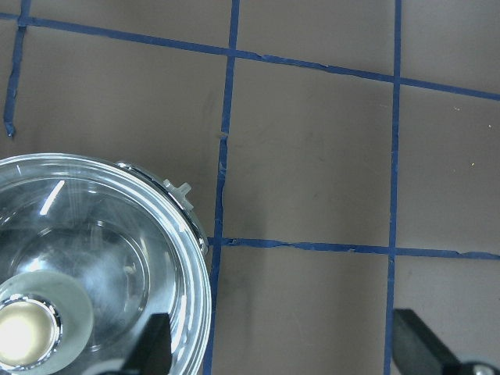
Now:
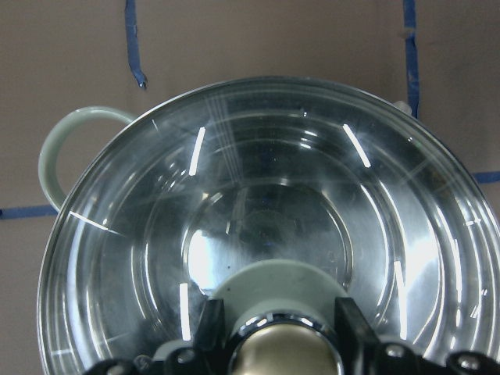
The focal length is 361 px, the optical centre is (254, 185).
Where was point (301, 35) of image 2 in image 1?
[147, 123]
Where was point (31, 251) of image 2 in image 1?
out of view
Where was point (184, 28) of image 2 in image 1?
[56, 100]
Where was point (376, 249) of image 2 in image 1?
[164, 285]
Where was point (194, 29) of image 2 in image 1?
[64, 102]
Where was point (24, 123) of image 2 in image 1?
out of view
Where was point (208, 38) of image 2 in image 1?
[74, 111]
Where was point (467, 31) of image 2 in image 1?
[262, 142]
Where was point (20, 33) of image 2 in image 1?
out of view
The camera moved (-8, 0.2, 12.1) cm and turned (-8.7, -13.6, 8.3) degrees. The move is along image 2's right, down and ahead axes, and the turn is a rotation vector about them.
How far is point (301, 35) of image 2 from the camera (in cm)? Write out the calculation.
Match in image 1: (147, 123)
Lens distortion: small
With the camera's turn undone = (147, 123) rotated by (8.7, 13.6, -8.3) degrees = (222, 79)
Shift in x = 222 - 301 = -79 px
Pixels from centre = 222 - 254 = -32 px
Depth = (focal length × move right - pixels from centre × move ahead) / shift = (361 × (-8) - (-32) × 12.1) / (-79) = (-2888 - (-387.2)) / (-79) = -2500.8 / (-79) = 31.7 cm
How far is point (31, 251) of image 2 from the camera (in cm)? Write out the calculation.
Match in image 1: out of view, so can't triangulate
Estimated depth ≈ 33.1 cm
